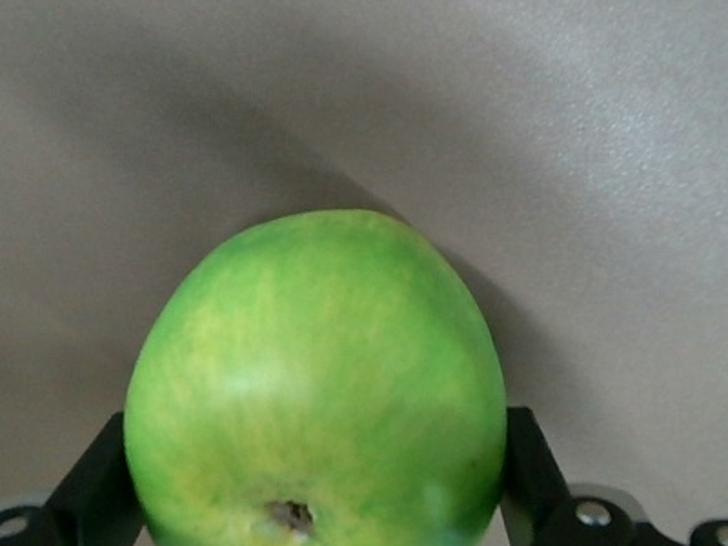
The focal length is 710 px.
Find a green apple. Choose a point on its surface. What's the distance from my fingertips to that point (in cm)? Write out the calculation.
Where the fingertips would meet: pixel (323, 432), depth ≈ 16.4 cm
Green apple: pixel (315, 428), depth ≈ 11.4 cm
Forward = object depth - fingertip depth = 11.4 - 16.4 = -5.0 cm
Right of the fingertips ≈ 0.2 cm
Down from the fingertips ≈ -1.9 cm
Straight-line distance = √(forward² + right² + down²) = √((-5.0)² + 0.2² + (-1.9)²) = 5.4 cm
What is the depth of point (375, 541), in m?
0.117
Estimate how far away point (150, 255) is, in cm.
18.4
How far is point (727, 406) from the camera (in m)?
0.171
